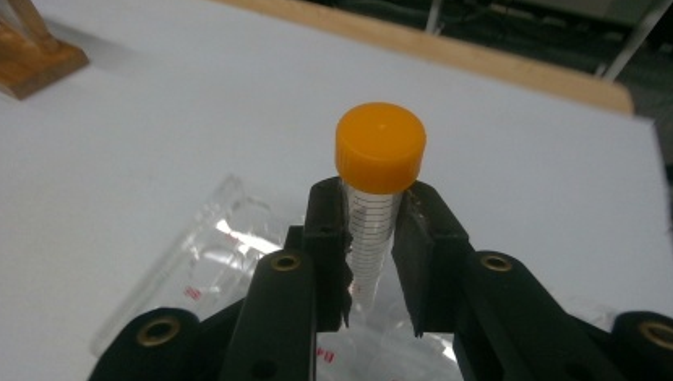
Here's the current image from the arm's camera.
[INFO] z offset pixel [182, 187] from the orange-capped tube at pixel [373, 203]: 16.0cm
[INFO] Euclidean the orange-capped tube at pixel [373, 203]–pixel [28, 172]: 27.3cm
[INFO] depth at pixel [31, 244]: 20.5cm
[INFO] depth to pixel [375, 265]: 10.1cm
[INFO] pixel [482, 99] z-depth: 31.3cm
